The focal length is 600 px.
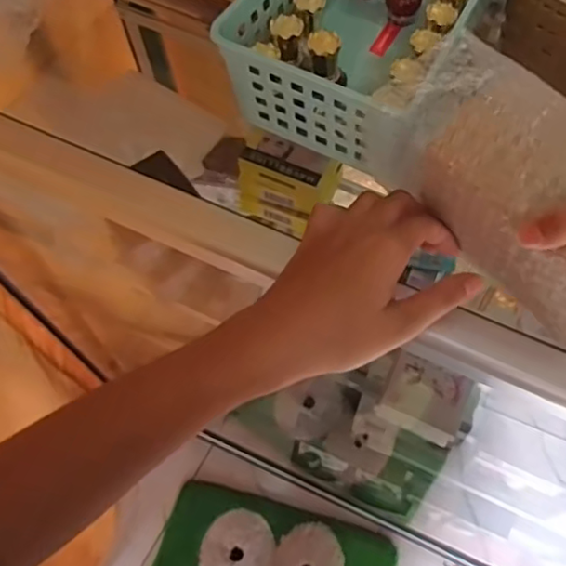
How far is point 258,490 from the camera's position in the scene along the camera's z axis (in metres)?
1.346

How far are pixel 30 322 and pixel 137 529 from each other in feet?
1.836

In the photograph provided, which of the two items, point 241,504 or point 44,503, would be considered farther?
point 241,504

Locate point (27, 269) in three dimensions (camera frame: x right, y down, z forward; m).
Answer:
(-0.346, -0.025, 0.889)

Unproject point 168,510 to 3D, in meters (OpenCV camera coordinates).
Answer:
(-0.223, 0.455, 1.344)

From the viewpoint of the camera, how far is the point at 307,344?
0.315 m

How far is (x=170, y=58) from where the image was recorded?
0.905 metres

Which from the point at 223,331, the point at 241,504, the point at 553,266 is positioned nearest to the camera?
the point at 553,266

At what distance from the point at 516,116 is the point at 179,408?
0.231 meters

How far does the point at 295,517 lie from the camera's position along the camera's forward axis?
4.214 feet

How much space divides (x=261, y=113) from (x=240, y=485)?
1086 mm

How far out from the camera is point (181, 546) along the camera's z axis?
1.277 metres

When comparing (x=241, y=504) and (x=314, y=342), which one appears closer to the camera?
(x=314, y=342)

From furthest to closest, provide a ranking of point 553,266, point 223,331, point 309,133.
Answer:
1. point 309,133
2. point 223,331
3. point 553,266

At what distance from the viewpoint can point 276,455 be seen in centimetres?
131.2

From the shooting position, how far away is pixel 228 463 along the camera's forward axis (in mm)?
1378

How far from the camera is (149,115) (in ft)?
2.210

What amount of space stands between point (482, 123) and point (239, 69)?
0.158 metres

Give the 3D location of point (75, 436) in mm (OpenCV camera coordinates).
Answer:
(-101, 74, 332)

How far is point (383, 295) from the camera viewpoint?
32.0 centimetres

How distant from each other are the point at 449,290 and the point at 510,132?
0.093 m

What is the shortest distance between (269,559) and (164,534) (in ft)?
0.709

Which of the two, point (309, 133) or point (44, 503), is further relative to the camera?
point (309, 133)
